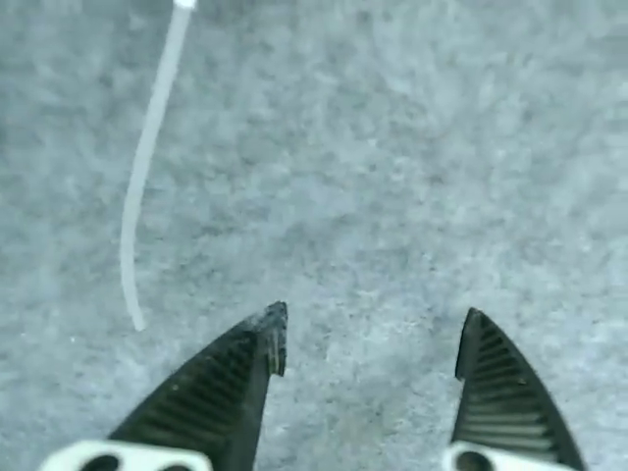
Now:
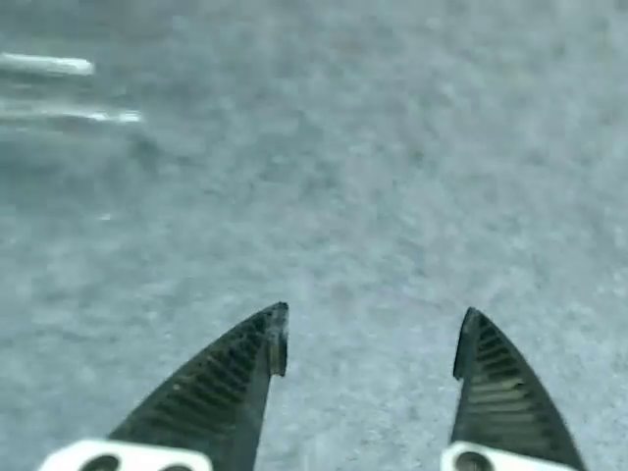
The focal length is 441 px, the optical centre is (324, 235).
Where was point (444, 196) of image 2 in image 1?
[471, 21]
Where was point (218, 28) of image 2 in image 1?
out of view
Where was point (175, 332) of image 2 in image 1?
[85, 331]
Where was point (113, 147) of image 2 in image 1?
out of view
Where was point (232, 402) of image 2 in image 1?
on the gripper
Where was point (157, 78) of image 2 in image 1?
out of view
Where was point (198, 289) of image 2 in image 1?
[93, 269]
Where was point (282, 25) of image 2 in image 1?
out of view
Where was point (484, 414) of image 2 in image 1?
on the gripper
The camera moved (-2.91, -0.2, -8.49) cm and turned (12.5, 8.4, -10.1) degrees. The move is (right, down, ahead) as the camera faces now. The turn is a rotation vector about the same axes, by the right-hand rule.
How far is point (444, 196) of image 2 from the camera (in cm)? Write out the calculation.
Same point in image 1: (471, 21)
Lens distortion: small
With the camera's turn undone = (471, 21) rotated by (-12.5, -8.4, 10.1) degrees = (418, 155)
Shift in y = 155 − 196 = -41 px
Pixels from centre = 155 − 235 = -80 px
Depth = (focal length × move down − pixels from centre × move ahead) ÷ shift = (441 × (-0.2) − (-80) × (-8.49)) ÷ (-41) = (-88.2 − 679.2) ÷ (-41) = -767.4 ÷ (-41) = 18.7 cm
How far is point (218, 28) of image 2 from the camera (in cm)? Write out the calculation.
Same point in image 1: out of view, so can't triangulate
Estimated depth ≈ 17.3 cm
